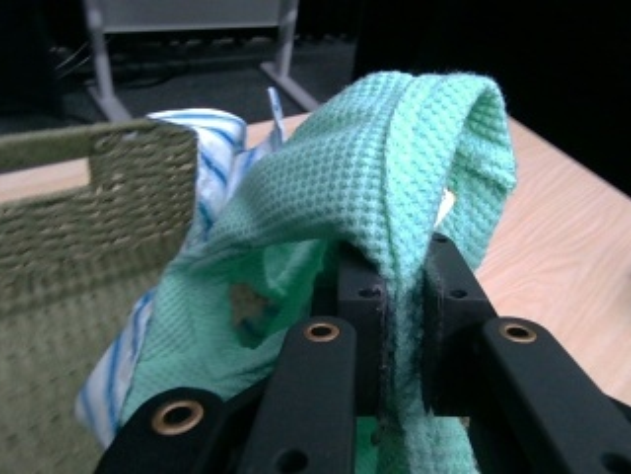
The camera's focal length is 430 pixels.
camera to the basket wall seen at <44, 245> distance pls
about 32.2 centimeters
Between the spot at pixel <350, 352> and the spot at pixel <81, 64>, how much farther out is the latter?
about 167.0 centimeters
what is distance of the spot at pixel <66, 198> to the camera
about 30.7 centimeters
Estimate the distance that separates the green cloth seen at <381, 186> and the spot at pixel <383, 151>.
about 0.8 centimeters
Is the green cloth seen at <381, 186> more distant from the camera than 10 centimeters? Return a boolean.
false
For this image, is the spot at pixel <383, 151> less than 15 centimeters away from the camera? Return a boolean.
true
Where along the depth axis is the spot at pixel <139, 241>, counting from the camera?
about 36.4 centimeters
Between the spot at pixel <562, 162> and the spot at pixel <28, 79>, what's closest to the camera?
the spot at pixel <562, 162>
